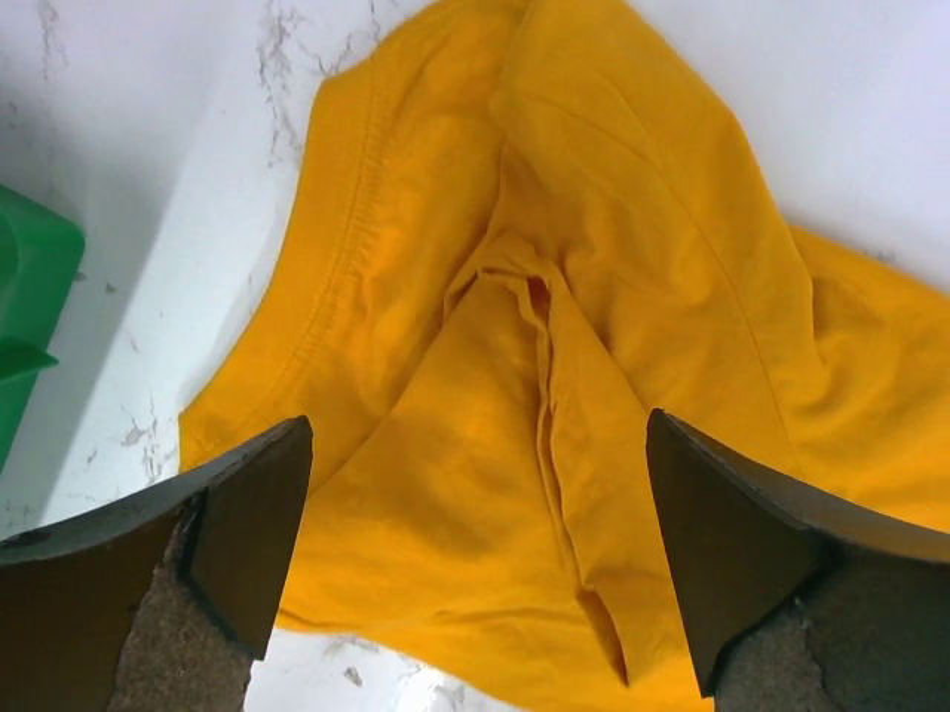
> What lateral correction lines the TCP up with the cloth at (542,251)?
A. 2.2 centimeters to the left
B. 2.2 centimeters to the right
B. 2.2 centimeters to the right
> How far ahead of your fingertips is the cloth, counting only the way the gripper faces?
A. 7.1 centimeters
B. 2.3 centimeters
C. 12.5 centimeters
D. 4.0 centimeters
A. 7.1 centimeters
